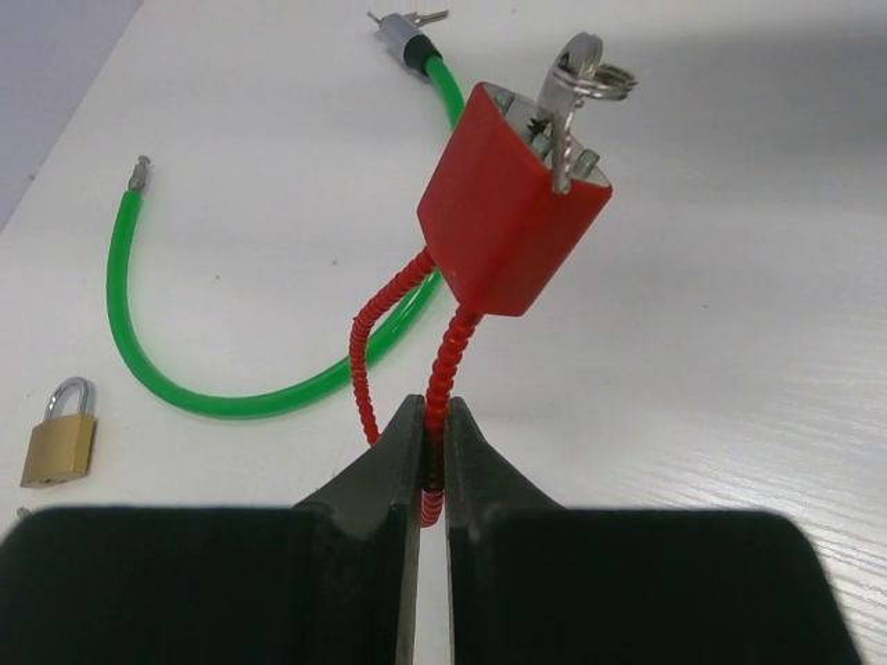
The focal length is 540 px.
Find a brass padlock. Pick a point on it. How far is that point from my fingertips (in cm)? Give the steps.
Where the fingertips would meet: pixel (434, 407), depth ≈ 14.9 cm
Brass padlock: pixel (60, 449), depth ≈ 34.0 cm
Forward = object depth - fingertip depth = 34.0 - 14.9 = 19.1 cm
Right of the fingertips ≈ -24.4 cm
Down from the fingertips ≈ 5.2 cm
Straight-line distance = sqrt(forward^2 + right^2 + down^2) = sqrt(19.1^2 + (-24.4)^2 + 5.2^2) = 31.4 cm
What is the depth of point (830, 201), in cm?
22.8
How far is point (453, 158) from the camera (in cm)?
10.1
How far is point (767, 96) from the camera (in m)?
0.26
